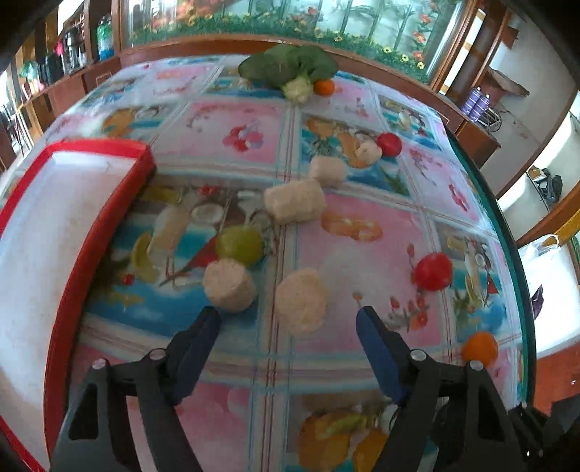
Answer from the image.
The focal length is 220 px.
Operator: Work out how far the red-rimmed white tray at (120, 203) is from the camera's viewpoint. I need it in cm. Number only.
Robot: 11.7
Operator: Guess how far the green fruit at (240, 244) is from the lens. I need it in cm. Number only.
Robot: 12.3
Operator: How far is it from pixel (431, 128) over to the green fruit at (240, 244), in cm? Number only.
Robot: 44.2
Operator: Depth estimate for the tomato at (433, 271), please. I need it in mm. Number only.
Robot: 138
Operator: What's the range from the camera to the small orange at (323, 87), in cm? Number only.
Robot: 27.4
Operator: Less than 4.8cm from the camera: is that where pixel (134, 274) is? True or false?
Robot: False.
